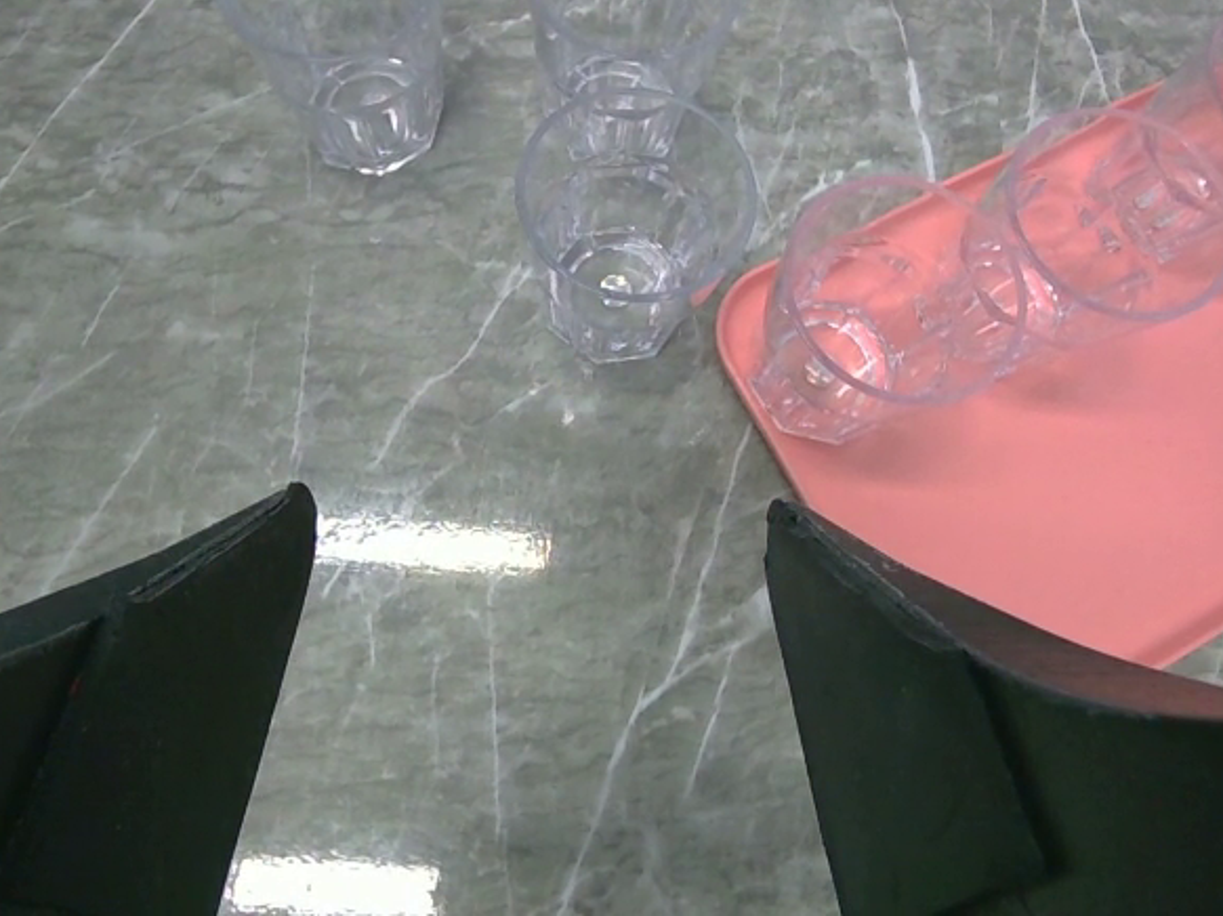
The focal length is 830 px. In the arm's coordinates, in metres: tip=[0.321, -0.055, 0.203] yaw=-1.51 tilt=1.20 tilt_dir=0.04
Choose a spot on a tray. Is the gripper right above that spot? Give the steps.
Tray: pixel (1079, 517)
Where the gripper would land: (527, 609)
Error right in the picture ≈ 0.233 m
Error up in the picture ≈ 0.041 m
Picture right, in the arm's axes = (cos(yaw), sin(yaw)) = (cos(-1.51), sin(-1.51)) = (0.061, -0.998)
Picture up, in the arm's axes = (-sin(yaw), cos(yaw)) = (0.998, 0.061)
Move = error right * picture right + error up * picture up = 0.233 * (0.061, -0.998) + 0.041 * (0.998, 0.061) = (0.055, -0.230) m
Goal = tip + move = (0.321, -0.055) + (0.055, -0.230) = (0.376, -0.285) m
Distance to move = sqrt(0.055^2 + (-0.230)^2) = 0.236 m
Lined up (within 0.02 m)? 0.236 >= 0.02, so no
